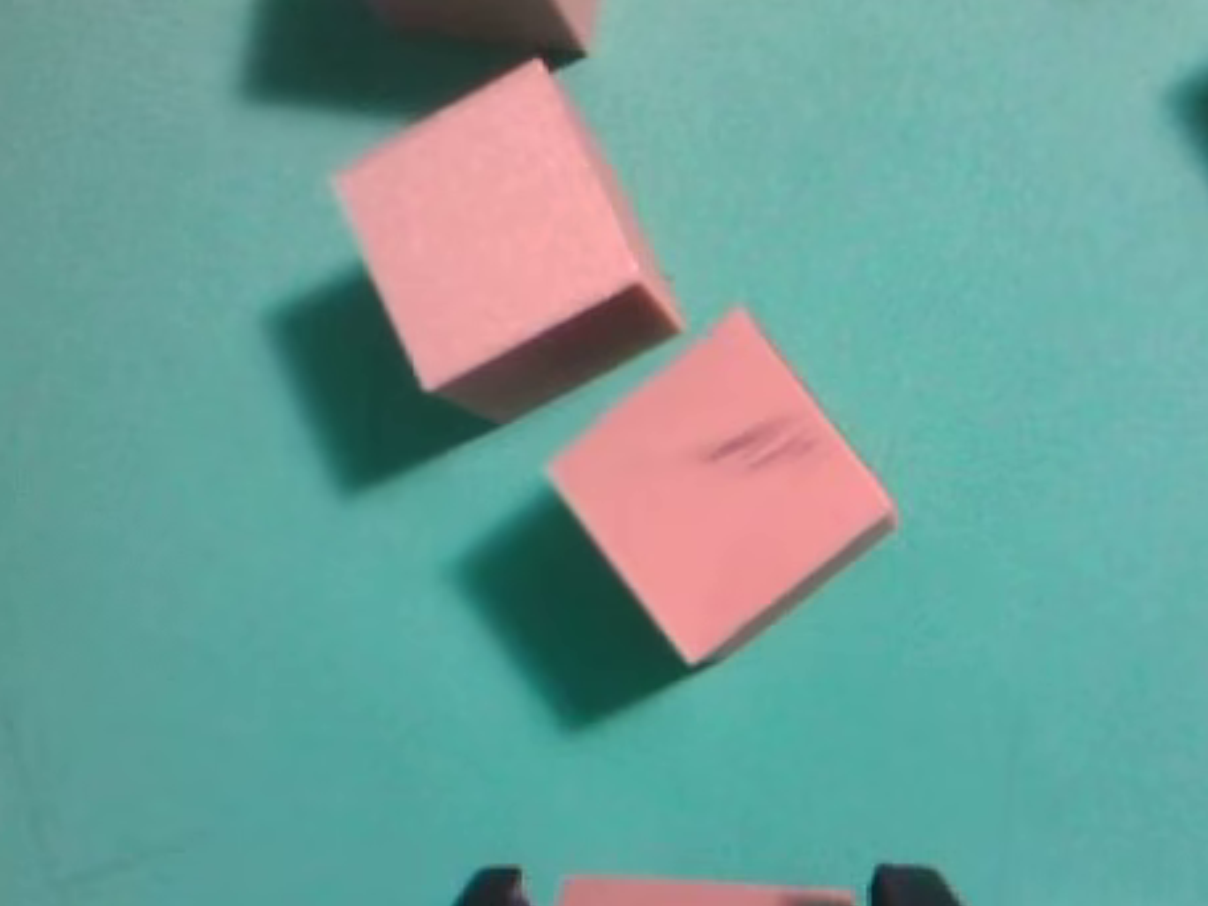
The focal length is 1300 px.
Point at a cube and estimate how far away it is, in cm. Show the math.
Position in the image: (517, 274)
Endpoints: (436, 115), (571, 385)
Size in pixels = √((571 - 436)² + (385 - 115)²) = 302 px
Real size ≈ 3.8 cm
Distance = focal length × real size / size in pixels = 1300 × 3.8 / 302 = 16.4 cm
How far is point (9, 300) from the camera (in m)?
0.202
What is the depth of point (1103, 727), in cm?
17.1
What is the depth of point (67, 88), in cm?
20.1
